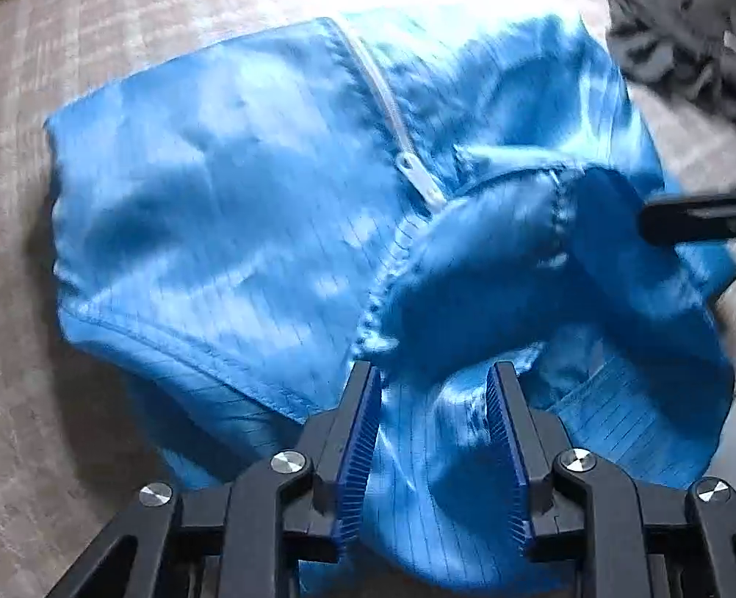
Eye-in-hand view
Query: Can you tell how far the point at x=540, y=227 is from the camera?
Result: 0.146 m.
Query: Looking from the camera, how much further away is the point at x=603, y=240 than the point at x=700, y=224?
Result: 0.023 m.
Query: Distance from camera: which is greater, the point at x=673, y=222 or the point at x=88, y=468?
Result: The point at x=88, y=468.
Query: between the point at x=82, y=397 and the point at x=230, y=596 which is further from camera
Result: The point at x=82, y=397.
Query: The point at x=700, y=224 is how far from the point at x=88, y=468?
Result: 0.265 m.
